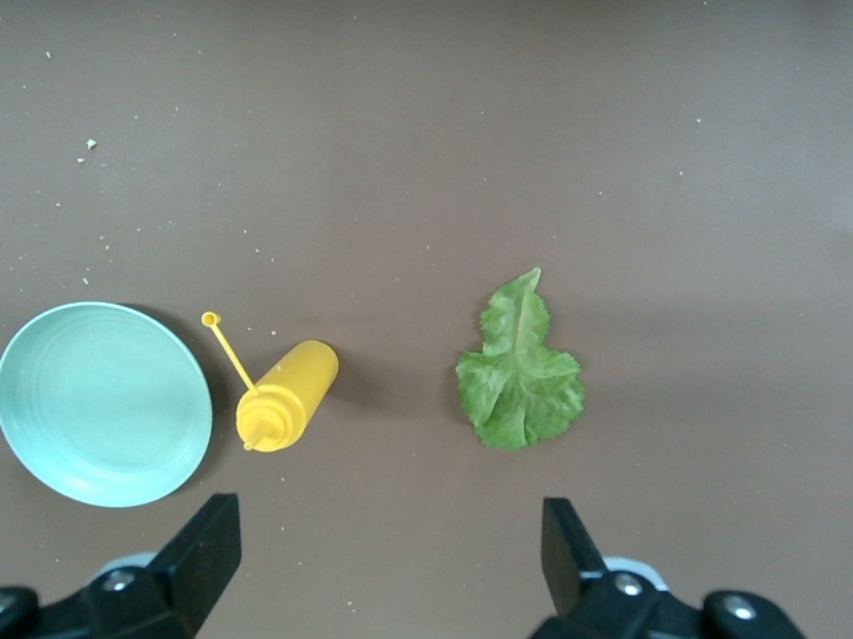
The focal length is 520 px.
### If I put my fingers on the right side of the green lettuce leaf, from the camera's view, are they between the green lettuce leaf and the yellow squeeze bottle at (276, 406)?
no

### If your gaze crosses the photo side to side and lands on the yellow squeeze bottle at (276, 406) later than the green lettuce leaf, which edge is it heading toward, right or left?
left

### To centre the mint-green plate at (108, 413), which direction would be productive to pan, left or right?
left

